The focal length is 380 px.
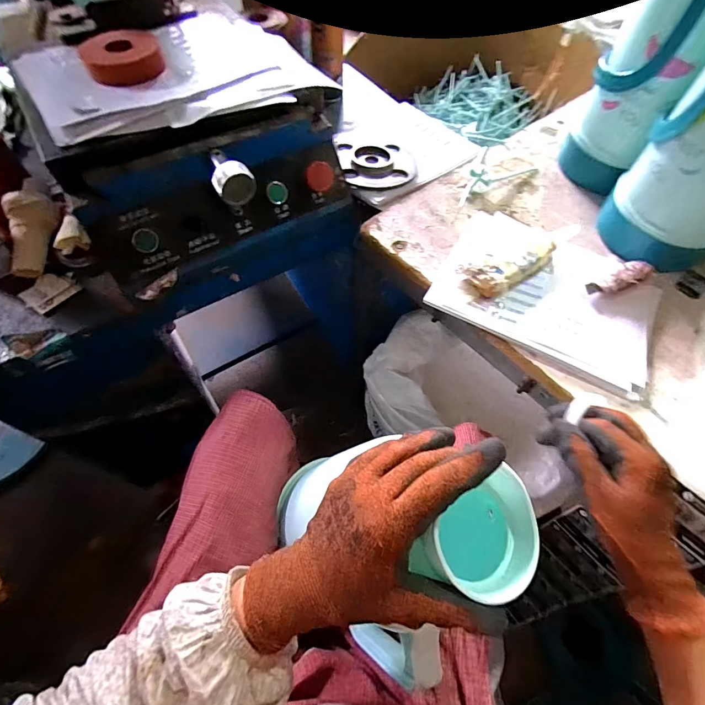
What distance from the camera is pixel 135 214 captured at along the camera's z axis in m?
0.46

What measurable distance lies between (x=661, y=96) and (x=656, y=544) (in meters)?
0.57

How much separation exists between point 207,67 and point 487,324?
1.690ft

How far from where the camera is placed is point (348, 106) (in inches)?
31.81

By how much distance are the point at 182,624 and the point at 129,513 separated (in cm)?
88.9

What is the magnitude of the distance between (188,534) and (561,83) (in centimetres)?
136.5

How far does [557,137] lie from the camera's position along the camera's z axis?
0.73m

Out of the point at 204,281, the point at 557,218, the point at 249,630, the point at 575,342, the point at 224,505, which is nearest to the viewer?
the point at 249,630

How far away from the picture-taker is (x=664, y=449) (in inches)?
15.93

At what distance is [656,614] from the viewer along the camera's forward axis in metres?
0.26

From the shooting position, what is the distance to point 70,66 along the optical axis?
0.50 meters

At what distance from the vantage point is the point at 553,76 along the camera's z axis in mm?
1061

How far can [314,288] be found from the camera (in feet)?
3.41

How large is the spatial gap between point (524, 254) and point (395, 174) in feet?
0.85

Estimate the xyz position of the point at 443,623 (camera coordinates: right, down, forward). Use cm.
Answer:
(5.0, 14.9, 21.0)

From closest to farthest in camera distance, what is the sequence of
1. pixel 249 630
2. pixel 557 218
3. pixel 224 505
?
1. pixel 249 630
2. pixel 224 505
3. pixel 557 218

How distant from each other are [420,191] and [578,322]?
0.32 meters

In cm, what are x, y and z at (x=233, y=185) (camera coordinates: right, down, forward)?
(-14.0, -19.7, 44.9)

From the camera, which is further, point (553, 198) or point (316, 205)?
point (553, 198)

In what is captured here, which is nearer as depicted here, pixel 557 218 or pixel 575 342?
pixel 575 342

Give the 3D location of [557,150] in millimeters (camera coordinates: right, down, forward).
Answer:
(379, -374, 707)

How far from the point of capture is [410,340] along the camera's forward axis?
2.114ft
